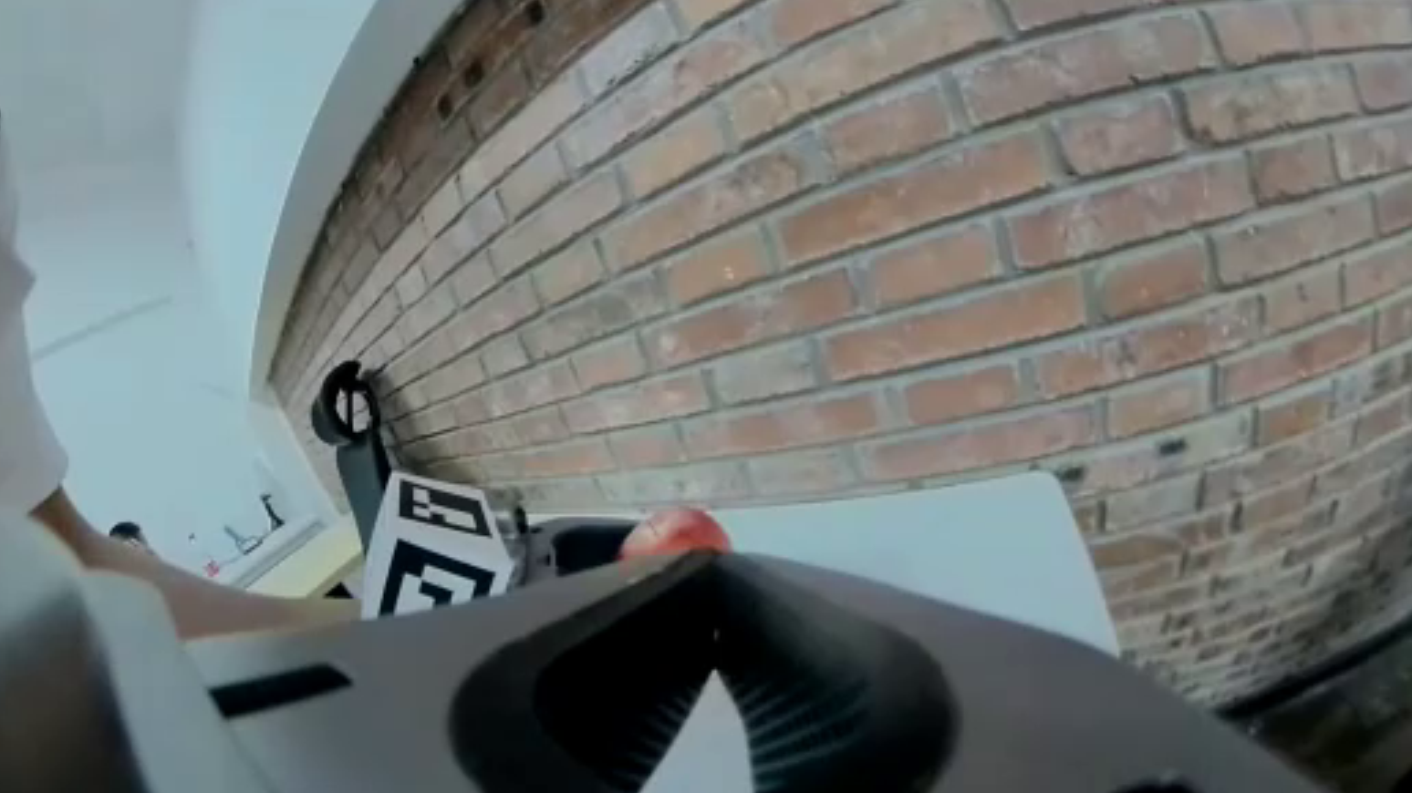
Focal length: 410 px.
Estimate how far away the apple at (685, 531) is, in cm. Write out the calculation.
True size ≈ 6.5 cm
Edges: (628, 538), (723, 527)
Size in pixels = sqrt((723 - 628)^2 + (538 - 527)^2) = 96 px
Distance from the camera = focal length * true size / size in pixels = 410 * 6.5 / 96 = 27.8 cm
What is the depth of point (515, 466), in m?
0.628
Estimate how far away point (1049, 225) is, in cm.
27.0
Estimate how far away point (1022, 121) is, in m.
0.251
